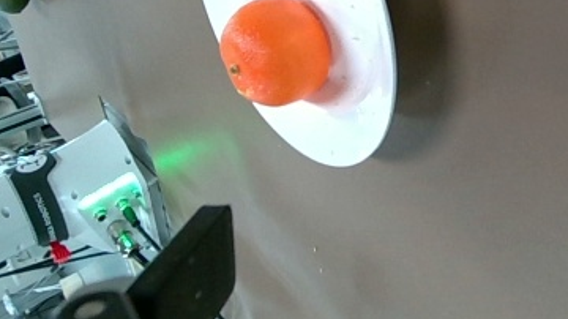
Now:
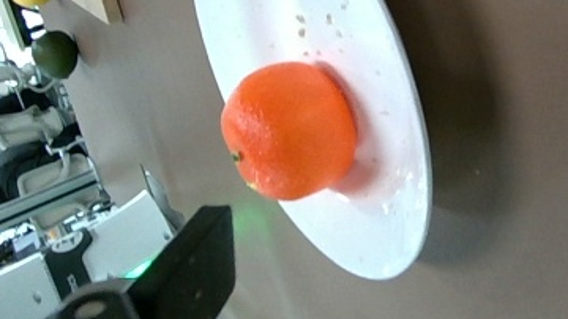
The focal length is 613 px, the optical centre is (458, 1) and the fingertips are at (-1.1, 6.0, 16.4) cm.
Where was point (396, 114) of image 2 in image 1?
[366, 39]
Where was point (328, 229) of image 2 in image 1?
[303, 130]
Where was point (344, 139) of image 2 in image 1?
[321, 59]
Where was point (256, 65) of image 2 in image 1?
out of view
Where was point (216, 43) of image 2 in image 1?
out of view
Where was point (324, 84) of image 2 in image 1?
[306, 15]
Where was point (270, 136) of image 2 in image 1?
[265, 54]
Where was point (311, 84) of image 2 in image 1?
[297, 14]
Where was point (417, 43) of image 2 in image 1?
out of view
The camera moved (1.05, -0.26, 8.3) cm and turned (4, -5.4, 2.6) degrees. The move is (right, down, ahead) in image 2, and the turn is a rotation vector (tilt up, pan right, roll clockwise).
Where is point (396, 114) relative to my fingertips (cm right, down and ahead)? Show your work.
Same point in image 1: (366, 39)
Lens distortion: small
Without the rotation = (366, 39) rotated by (-4, 5.4, -2.6) degrees = (427, 84)
Parallax in x = 427 - 396 = 31 px
Pixels from centre = 427 - 458 = -31 px
Depth = (focal length * move right - pixels from centre * move ahead) / parallax = (613 * 1.05 - (-31) * 8.3) / 31 = (643.65 - (-257.3)) / 31 = 900.95 / 31 = 29.1 cm
Right of the camera = (x - centre x) * depth / focal length = (396 - 458) * 29.1 / 613 = -2.9 cm
Down from the camera = (y - centre y) * depth / focal length = (114 - 1) * 29.1 / 613 = 5.4 cm
From the fingertips = (right, down, depth) - fingertips = (-2.9, 5.4, 29.1) - (-1.1, 6.0, 16.4) = (-1.8, -0.6, 12.7) cm
Between the fingers? no
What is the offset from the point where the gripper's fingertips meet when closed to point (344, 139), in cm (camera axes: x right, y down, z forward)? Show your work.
Same point in image 1: (321, 59)
Lens distortion: small
Without the rotation = (321, 59) rotated by (-4, 5.4, -2.6) degrees = (383, 106)
Parallax in x = 383 - 344 = 39 px
Pixels from centre = 383 - 458 = -75 px
Depth = (focal length * move right - pixels from centre * move ahead) / parallax = (613 * 1.05 - (-75) * 8.3) / 39 = (643.65 - (-622.5)) / 39 = 1266.15 / 39 = 32.5 cm
Right of the camera = (x - centre x) * depth / focal length = (344 - 458) * 32.5 / 613 = -6.0 cm
Down from the camera = (y - centre y) * depth / focal length = (139 - 1) * 32.5 / 613 = 7.3 cm
From the fingertips = (right, down, depth) - fingertips = (-6.0, 7.3, 32.5) - (-1.1, 6.0, 16.4) = (-4.9, 1.3, 16.1) cm
Between the fingers? no
